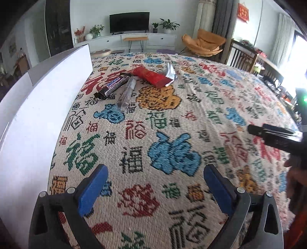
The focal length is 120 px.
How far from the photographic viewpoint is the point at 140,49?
6.821 ft

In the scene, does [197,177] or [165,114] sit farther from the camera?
[165,114]

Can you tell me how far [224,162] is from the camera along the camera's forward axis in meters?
0.15

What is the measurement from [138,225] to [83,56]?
0.38 meters

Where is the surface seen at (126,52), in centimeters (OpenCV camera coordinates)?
(-58.5, -161.7, 197.5)

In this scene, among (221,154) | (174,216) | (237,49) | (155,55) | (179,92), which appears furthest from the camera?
(237,49)

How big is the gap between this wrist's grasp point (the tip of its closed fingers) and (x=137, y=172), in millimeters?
31

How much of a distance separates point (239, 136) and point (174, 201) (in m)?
0.17

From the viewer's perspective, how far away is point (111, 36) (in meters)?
1.76

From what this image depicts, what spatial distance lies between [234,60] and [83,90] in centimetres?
247.8

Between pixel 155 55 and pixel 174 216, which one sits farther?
pixel 155 55

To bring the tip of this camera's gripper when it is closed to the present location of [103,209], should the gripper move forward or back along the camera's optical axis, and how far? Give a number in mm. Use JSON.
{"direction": "back", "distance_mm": 22}

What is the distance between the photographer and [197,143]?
175 mm

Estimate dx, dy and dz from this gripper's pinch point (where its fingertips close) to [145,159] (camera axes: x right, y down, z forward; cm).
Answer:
(-1.3, 0.2, 2.4)

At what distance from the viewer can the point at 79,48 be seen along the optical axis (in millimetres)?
199

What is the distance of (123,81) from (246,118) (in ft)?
1.02

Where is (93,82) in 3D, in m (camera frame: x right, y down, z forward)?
(-0.165, -0.131, 0.266)

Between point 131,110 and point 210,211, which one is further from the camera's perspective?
point 131,110

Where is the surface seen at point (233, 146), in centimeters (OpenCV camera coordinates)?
(13.6, 2.6, 17.3)

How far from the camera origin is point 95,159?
0.15m

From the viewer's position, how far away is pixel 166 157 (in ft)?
0.52

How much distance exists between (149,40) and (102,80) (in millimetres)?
2465

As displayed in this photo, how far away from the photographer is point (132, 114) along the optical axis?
7.97 inches

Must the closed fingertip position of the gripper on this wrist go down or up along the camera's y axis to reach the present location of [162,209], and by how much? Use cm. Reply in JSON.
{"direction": "down", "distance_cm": 5.6}

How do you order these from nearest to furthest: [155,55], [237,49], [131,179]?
[131,179] < [155,55] < [237,49]

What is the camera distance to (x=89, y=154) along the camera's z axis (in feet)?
0.49

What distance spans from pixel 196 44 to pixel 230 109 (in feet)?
7.09
